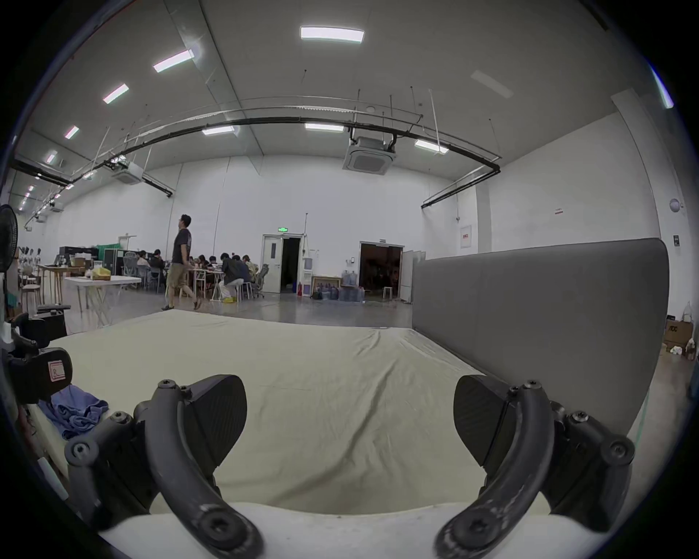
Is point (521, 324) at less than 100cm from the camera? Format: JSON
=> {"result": true}
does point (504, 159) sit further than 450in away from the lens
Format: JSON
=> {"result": false}
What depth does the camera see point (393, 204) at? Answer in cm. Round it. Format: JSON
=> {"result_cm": 745}
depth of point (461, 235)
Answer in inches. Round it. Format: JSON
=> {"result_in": 297}
